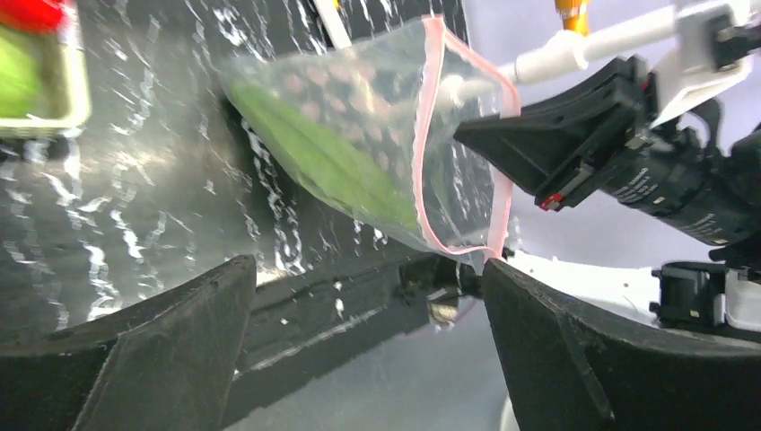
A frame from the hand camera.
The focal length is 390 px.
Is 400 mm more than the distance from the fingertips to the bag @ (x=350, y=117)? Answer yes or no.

yes

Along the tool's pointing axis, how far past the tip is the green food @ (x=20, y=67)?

approx. 198 mm

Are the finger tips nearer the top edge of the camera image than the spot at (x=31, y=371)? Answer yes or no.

yes

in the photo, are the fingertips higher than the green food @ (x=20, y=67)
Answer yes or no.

no

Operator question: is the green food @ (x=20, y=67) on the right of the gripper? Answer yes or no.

no

